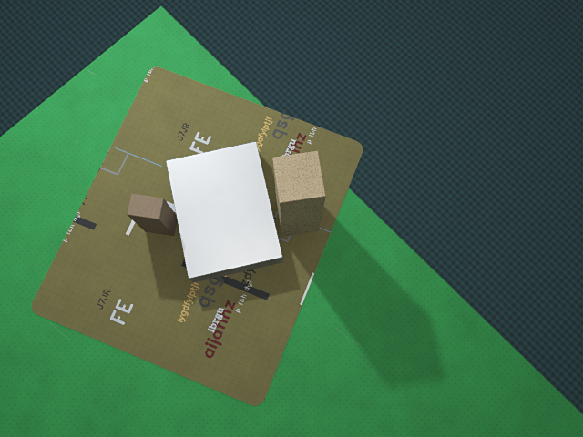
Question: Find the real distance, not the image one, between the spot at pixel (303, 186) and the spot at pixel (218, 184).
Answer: 9.5 inches

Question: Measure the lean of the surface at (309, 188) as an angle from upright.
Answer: 90 degrees

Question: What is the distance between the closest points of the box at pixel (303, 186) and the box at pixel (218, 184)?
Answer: 0.3 inches

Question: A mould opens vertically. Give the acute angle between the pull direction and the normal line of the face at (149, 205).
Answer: 0 degrees

